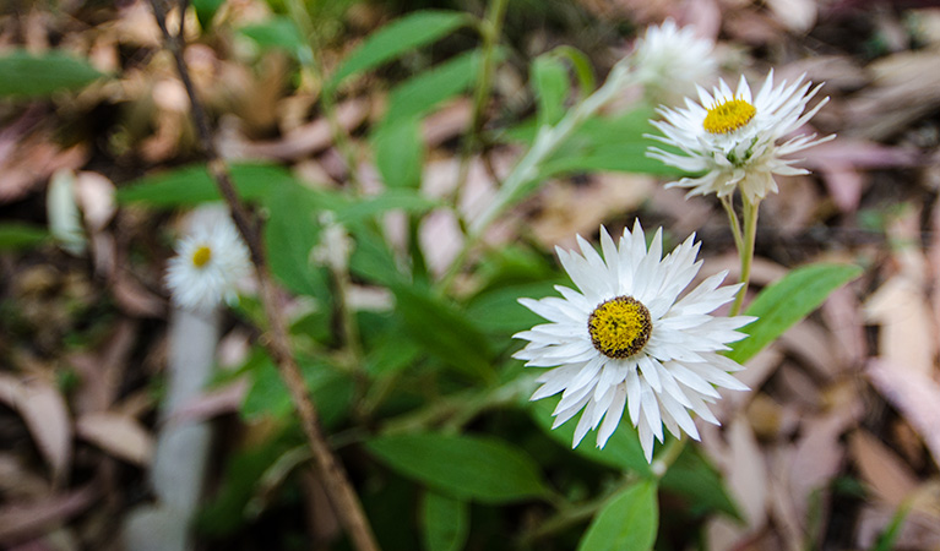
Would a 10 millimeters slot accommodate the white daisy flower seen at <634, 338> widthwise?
no

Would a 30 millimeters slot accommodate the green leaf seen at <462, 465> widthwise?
yes

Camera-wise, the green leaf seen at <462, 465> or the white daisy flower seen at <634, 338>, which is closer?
the white daisy flower

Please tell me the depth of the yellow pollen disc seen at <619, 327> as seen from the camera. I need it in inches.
4.8 inches

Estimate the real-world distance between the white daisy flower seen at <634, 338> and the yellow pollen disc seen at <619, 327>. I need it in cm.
0.3 centimeters

